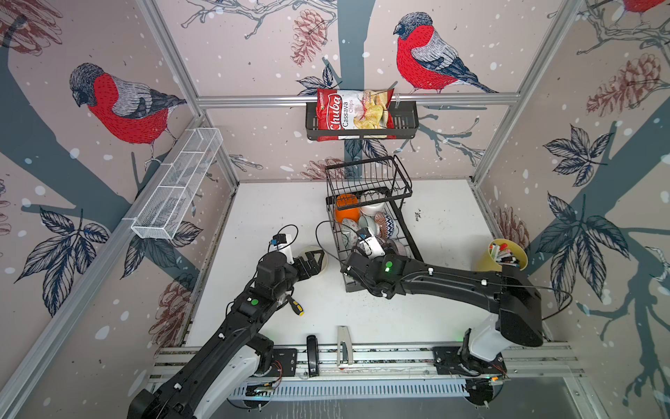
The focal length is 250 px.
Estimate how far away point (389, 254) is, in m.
0.70
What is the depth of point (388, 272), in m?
0.56
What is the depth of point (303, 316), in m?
0.84
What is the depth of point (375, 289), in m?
0.58
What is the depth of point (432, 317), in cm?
83.7
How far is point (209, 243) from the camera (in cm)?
107.4
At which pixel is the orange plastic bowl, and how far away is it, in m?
(347, 206), 0.817 m
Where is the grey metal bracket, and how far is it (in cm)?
(343, 333), 77.8 cm
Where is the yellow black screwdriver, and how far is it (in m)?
(296, 307), 0.830 m
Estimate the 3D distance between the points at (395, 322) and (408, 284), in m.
0.38
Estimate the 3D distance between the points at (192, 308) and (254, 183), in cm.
59.4
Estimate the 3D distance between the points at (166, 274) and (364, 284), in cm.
64.9
